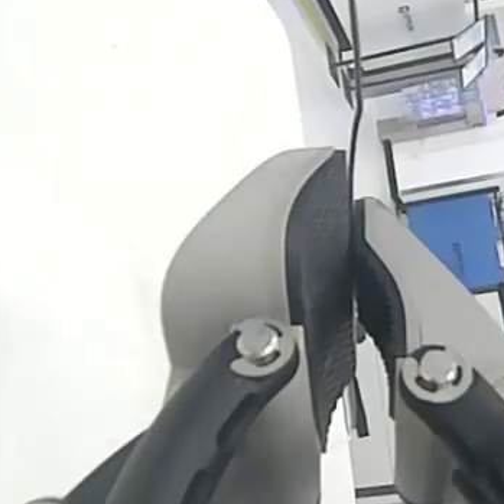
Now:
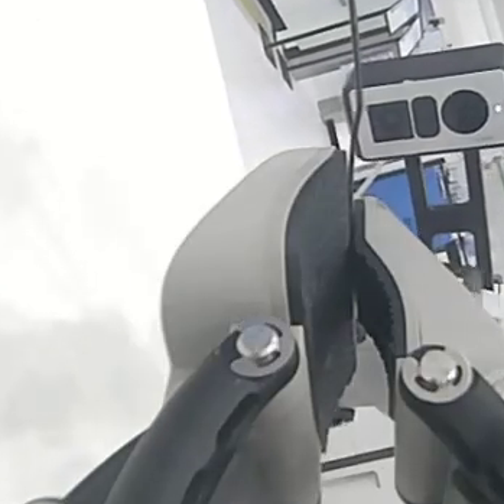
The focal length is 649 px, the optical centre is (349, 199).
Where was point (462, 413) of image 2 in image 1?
on the gripper
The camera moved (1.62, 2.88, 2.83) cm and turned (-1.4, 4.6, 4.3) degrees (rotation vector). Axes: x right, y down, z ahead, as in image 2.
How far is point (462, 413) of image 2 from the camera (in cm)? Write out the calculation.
Match in image 1: it moves with the camera, so can't triangulate
Estimated depth ≈ 8.6 cm
